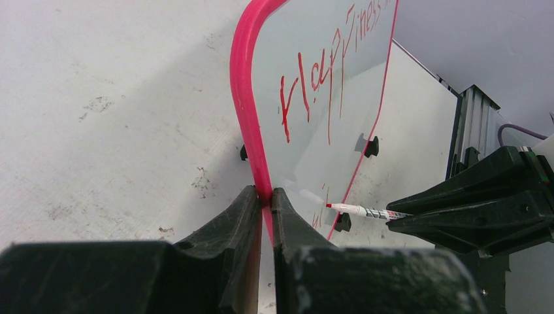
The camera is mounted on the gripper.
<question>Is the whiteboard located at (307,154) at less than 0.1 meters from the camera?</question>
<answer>Nope.</answer>
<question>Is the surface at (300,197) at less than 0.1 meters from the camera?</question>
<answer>Nope.</answer>
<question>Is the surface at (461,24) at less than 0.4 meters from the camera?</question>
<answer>Nope.</answer>
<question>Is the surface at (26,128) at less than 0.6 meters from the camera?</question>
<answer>Yep.</answer>
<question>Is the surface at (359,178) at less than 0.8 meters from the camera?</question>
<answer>Yep.</answer>
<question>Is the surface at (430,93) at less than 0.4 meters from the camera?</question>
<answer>Nope.</answer>
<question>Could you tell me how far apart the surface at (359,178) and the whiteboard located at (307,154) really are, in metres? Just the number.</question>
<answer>0.272</answer>
